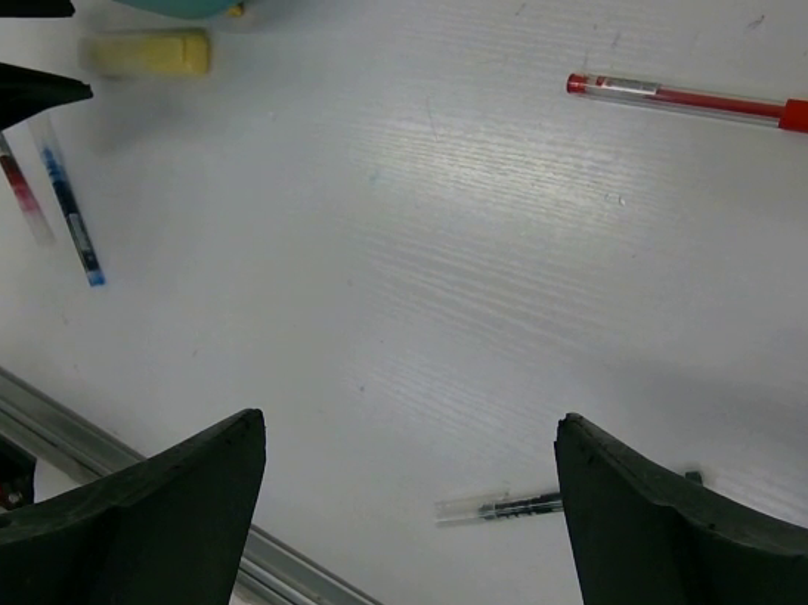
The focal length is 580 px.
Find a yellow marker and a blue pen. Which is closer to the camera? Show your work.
Yellow marker: at (179, 52), depth ≈ 34.6 cm
Blue pen: at (42, 132), depth ≈ 45.1 cm
Comparison: 34.6 < 45.1
Closer: yellow marker
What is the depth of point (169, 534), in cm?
9.7
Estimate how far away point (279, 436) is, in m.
0.385
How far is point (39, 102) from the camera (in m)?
0.359
